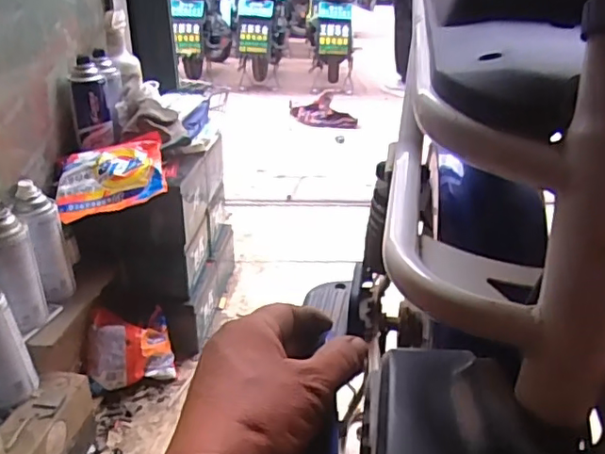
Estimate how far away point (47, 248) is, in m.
0.731
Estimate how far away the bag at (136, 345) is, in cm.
87.3
